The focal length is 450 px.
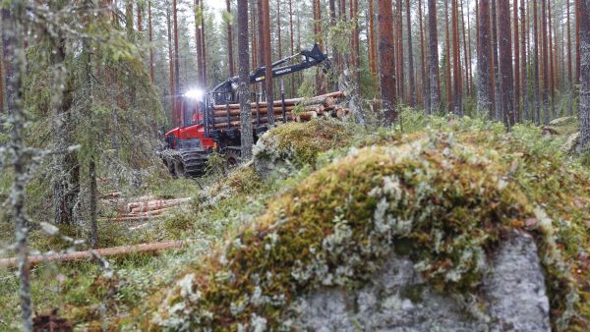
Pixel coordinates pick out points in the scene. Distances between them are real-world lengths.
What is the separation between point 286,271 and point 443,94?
1685 inches

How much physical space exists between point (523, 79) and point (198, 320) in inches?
1268

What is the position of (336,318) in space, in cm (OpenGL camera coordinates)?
(29, -106, -312)

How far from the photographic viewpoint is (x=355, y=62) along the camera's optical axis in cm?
1930

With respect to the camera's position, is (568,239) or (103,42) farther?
(568,239)

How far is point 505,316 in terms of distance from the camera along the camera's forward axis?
3006 mm

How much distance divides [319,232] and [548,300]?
162cm

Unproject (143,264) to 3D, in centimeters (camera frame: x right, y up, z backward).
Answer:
(-195, -127, -578)

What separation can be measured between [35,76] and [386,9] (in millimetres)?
7068

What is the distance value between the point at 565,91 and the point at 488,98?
120 feet

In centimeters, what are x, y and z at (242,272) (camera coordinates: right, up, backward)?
(-38, -77, -326)

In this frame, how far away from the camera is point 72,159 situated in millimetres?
7727

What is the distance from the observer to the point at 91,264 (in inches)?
232

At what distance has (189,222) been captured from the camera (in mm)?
7945

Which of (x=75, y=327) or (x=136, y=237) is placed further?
(x=136, y=237)

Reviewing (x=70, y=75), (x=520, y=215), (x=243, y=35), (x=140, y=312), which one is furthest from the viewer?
(x=243, y=35)

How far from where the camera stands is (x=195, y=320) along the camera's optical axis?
10.4 feet

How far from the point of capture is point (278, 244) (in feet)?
10.7

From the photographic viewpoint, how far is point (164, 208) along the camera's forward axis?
11242 mm

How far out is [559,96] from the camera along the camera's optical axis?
139 feet

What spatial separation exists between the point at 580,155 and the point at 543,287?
324 inches

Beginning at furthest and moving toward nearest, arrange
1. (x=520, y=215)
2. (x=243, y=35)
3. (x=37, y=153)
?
(x=243, y=35) → (x=520, y=215) → (x=37, y=153)
